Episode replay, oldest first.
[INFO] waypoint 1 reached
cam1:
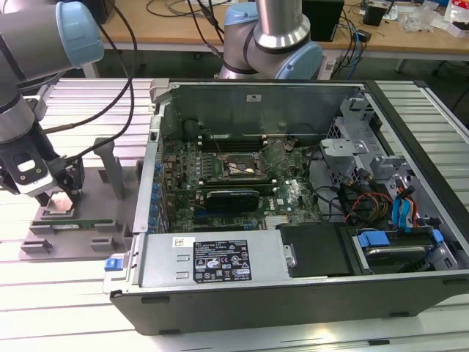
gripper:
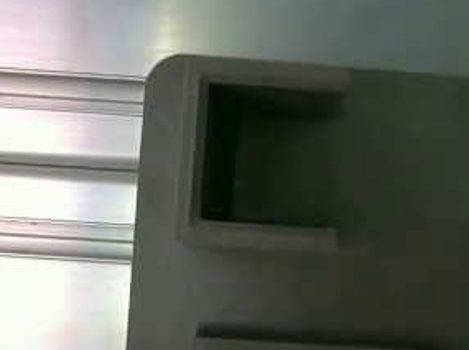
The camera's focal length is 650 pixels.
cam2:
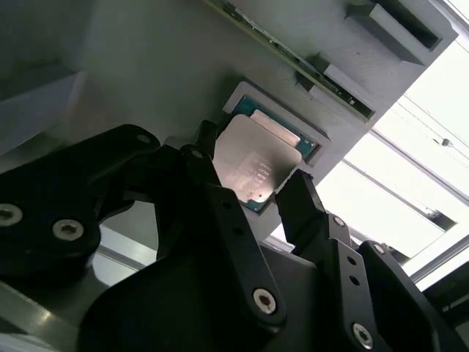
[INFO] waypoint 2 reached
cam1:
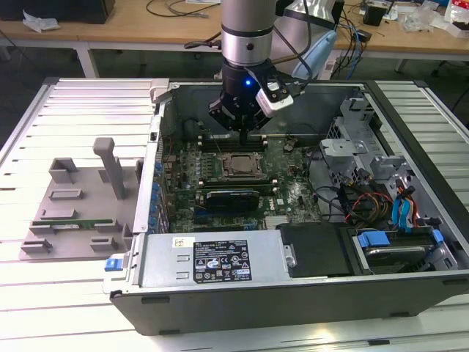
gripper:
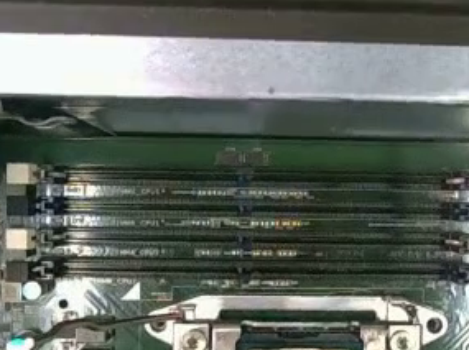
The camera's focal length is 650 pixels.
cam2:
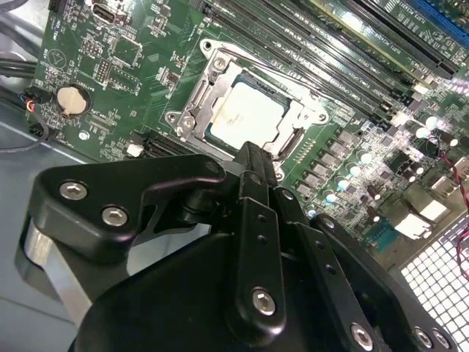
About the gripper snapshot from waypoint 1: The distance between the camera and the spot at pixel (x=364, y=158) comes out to 168 millimeters.
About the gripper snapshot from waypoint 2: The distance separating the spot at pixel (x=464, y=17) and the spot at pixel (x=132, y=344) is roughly 180 millimeters.
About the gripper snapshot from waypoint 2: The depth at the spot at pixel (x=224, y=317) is 221 millimeters.
